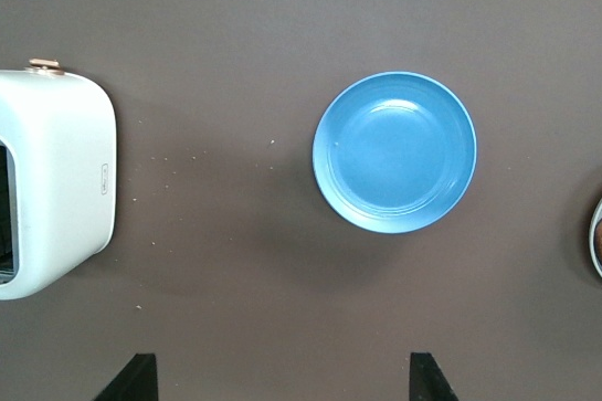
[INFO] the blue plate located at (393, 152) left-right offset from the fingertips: 11.3 centimeters right
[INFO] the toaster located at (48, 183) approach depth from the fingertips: 24.7 centimeters
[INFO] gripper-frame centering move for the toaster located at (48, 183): 24.2 centimeters left / 5.6 centimeters up
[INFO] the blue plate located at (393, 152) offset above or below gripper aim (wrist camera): 8.8 centimeters up
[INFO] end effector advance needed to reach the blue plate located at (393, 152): 38.4 centimeters
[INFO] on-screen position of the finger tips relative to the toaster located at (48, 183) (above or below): below
